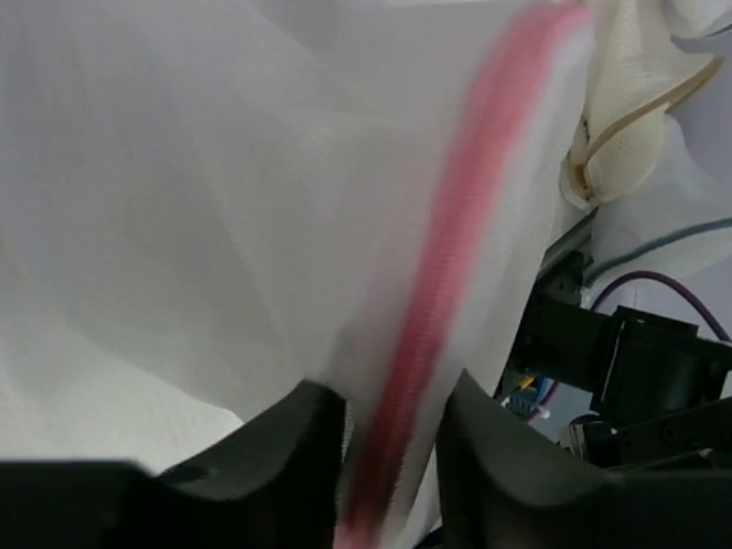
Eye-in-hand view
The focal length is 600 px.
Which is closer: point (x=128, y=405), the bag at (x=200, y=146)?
bag at (x=200, y=146)
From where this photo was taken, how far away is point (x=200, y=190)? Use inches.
7.6
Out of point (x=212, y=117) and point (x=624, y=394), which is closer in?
point (x=212, y=117)
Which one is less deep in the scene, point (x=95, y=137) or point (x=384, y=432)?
point (x=384, y=432)
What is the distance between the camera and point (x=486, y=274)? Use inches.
4.2
